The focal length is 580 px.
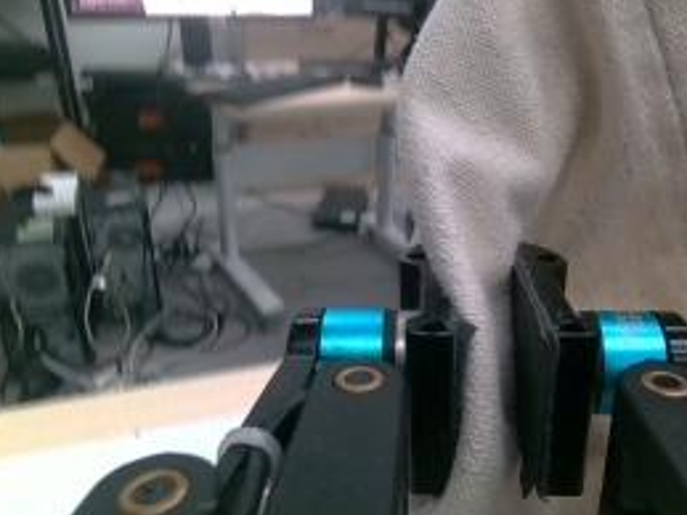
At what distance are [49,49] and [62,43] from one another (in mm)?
61

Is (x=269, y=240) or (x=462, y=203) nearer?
(x=462, y=203)

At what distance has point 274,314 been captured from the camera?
1.715 meters

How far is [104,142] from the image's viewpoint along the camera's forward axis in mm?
2678

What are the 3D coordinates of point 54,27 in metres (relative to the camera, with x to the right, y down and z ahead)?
(-1.187, -0.954, 2.580)

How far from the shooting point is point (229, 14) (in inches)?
62.94

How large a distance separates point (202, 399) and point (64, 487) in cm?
11.1

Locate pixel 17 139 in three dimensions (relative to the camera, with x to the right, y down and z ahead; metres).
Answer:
(-1.275, -0.466, 2.468)

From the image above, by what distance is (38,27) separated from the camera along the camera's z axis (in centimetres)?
280.8

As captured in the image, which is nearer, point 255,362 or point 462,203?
point 462,203

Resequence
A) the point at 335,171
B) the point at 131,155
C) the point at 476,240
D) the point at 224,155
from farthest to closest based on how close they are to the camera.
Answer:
the point at 131,155, the point at 335,171, the point at 224,155, the point at 476,240

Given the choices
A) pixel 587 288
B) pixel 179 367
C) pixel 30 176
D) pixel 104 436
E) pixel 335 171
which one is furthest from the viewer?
pixel 30 176

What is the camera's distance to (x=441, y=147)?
9.3cm

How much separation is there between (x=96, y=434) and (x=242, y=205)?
2280 millimetres

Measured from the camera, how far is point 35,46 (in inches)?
103.23

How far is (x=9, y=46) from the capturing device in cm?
263.1

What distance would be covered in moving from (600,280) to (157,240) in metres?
2.158

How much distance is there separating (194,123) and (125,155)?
1.098ft

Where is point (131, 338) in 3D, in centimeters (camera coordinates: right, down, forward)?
(-56.6, 22.0, 164.4)

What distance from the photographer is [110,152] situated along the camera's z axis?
8.858ft

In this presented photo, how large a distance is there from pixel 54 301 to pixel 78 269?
105mm

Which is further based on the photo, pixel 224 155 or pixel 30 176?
pixel 30 176

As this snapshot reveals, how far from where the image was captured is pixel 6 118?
2524 millimetres
